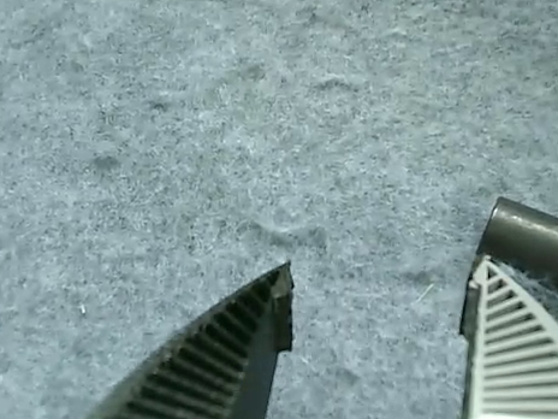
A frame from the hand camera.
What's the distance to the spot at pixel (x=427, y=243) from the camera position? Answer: 16.1 centimetres
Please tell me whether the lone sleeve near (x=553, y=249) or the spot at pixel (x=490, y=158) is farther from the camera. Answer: the spot at pixel (x=490, y=158)
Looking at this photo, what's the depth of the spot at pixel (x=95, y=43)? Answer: 21.4 centimetres
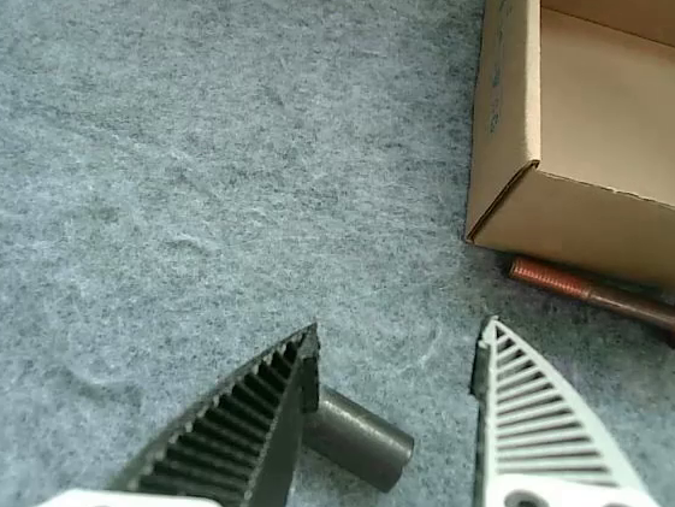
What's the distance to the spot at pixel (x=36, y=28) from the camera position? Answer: 22.5 centimetres
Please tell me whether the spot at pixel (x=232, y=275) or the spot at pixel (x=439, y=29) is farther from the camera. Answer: the spot at pixel (x=439, y=29)
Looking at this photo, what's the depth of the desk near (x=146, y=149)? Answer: 20.5 centimetres
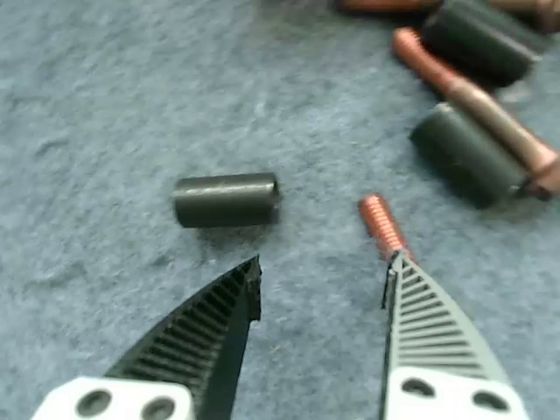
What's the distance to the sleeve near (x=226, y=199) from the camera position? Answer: 13.1 centimetres
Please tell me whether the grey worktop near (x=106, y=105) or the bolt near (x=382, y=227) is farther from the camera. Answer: the grey worktop
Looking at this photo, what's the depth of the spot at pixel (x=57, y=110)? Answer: 16.5 centimetres
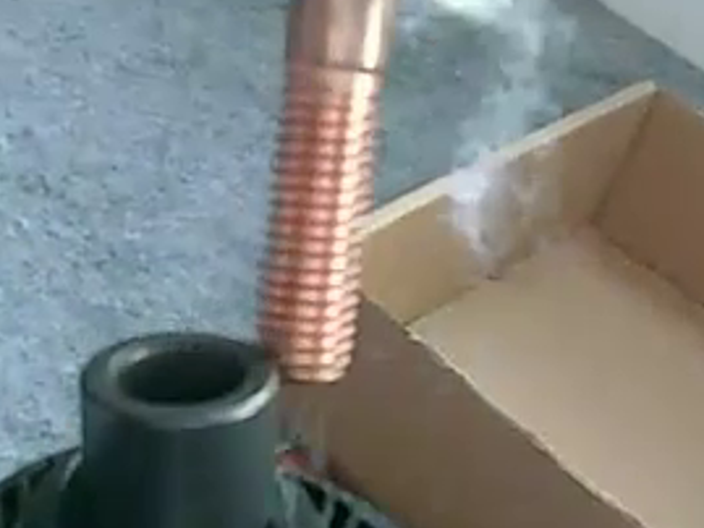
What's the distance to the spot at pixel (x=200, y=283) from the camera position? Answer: 30.7 centimetres
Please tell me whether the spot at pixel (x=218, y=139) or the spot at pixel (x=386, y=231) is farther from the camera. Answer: the spot at pixel (x=218, y=139)
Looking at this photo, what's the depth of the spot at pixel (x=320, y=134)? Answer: 11.1 centimetres
